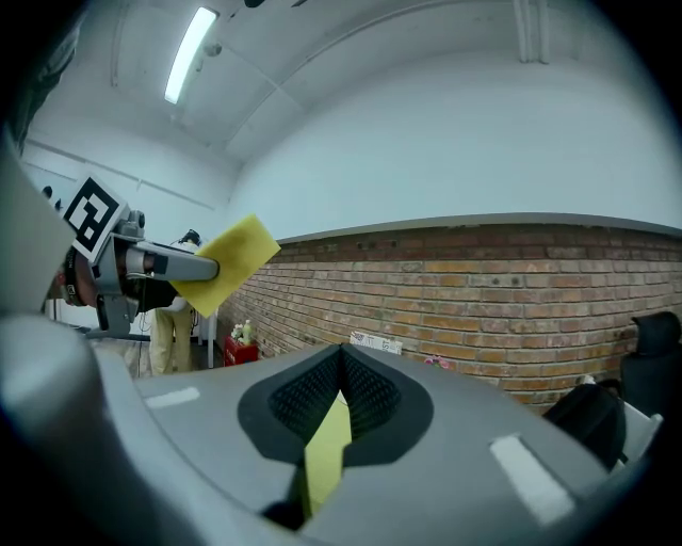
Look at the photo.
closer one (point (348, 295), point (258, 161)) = point (348, 295)
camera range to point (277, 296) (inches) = 48.1
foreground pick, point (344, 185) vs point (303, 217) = point (344, 185)
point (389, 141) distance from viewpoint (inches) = 28.1
